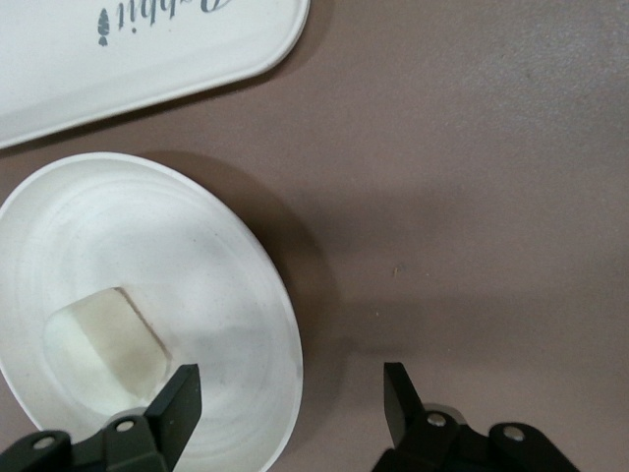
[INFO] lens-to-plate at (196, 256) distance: 20.3 centimeters
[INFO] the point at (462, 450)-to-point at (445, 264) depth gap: 7.2 centimeters
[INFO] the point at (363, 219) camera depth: 17.9 centimeters
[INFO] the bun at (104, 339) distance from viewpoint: 20.1 centimeters
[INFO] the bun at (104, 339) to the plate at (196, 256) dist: 6.6 centimeters
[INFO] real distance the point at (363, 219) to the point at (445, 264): 4.3 centimeters
